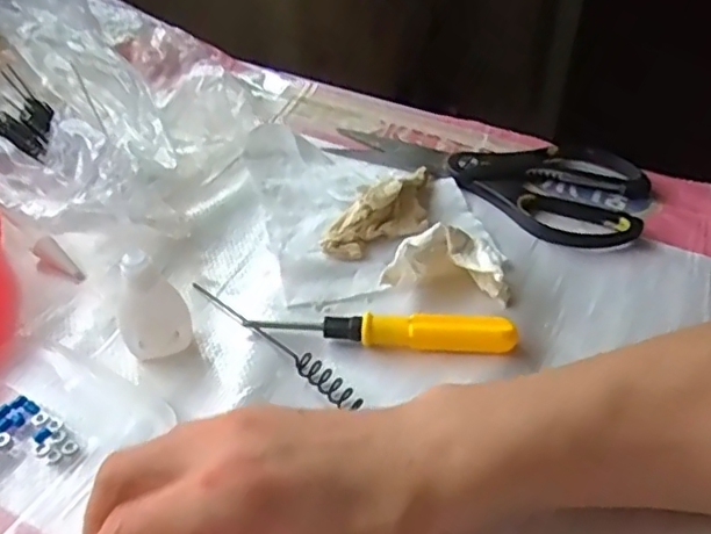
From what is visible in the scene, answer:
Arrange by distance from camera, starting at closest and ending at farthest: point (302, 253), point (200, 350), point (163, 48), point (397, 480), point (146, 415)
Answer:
point (397, 480), point (146, 415), point (200, 350), point (302, 253), point (163, 48)

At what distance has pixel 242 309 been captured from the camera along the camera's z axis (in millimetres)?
396

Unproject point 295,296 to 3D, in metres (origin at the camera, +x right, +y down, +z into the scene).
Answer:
(-0.035, 0.017, 0.399)

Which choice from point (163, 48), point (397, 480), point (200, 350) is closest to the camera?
point (397, 480)

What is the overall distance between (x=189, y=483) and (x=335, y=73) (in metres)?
1.207

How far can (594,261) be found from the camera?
0.424 m

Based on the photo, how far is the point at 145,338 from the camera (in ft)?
1.177

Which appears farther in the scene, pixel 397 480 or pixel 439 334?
pixel 439 334

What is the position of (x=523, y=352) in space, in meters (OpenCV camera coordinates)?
(0.090, 0.046, 0.367)

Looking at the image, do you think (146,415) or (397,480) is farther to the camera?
(146,415)

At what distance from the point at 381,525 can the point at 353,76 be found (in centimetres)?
124.6

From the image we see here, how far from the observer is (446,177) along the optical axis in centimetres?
47.9

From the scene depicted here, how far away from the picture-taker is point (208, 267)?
426mm

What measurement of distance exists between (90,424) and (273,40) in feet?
3.632

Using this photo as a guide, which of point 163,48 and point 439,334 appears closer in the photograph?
point 439,334

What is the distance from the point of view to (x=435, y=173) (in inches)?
19.10

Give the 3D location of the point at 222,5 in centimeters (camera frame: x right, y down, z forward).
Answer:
(-25.1, -49.4, 129.1)

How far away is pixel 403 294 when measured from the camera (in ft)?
1.313

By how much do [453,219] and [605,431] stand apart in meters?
0.222

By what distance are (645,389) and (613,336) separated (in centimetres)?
11.4

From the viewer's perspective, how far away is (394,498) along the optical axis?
237 millimetres

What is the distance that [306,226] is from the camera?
445 mm

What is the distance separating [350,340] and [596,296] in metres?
0.149
